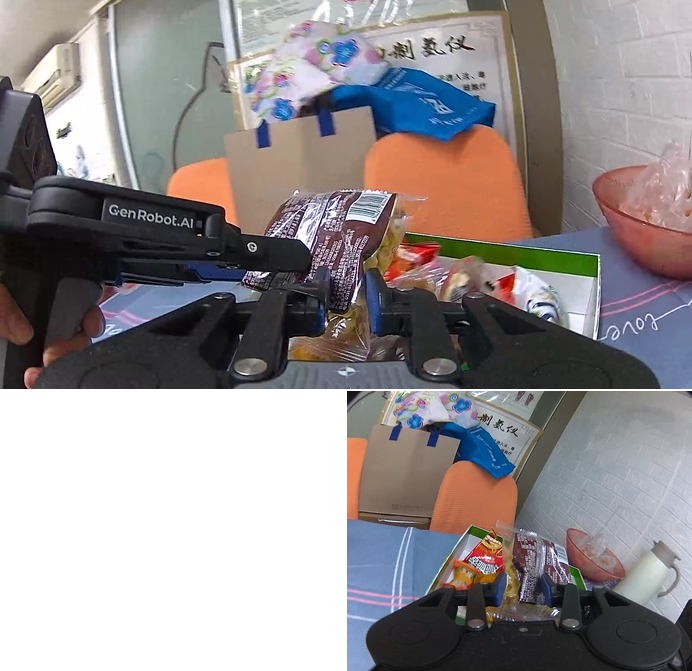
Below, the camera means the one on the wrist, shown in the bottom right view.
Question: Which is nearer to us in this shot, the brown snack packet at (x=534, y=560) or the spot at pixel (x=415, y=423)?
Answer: the brown snack packet at (x=534, y=560)

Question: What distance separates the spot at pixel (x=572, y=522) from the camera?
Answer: 77 cm

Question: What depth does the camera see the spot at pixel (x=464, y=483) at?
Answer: 55 cm

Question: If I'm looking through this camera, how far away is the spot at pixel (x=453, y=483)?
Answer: 52 cm

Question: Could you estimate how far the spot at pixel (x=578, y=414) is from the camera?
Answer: 75 cm

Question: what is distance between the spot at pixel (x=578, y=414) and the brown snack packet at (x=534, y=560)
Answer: 106 cm

